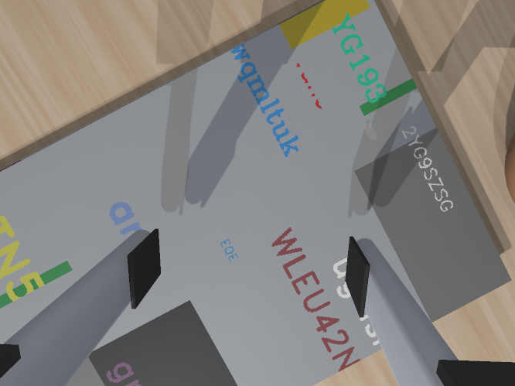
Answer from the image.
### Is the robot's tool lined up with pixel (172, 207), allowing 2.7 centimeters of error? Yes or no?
no

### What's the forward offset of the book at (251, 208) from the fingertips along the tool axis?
about 2.1 centimeters

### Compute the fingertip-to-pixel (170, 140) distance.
about 5.9 centimeters

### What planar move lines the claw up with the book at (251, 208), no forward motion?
left by 0.2 centimeters / up by 1.0 centimeters

